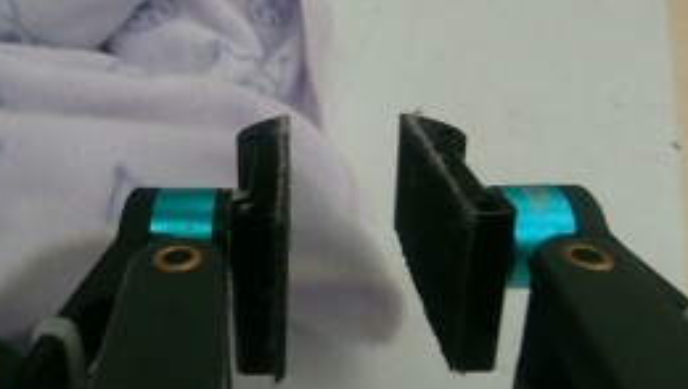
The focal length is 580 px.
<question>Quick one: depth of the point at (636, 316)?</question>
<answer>around 6.4 cm</answer>
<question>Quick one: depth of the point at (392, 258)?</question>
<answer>around 17.9 cm</answer>
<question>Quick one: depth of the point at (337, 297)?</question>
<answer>around 13.9 cm</answer>
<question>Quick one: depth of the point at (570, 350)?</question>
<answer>around 6.5 cm</answer>
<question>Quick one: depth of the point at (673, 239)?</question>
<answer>around 20.0 cm</answer>
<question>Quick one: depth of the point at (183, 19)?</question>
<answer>around 19.3 cm</answer>
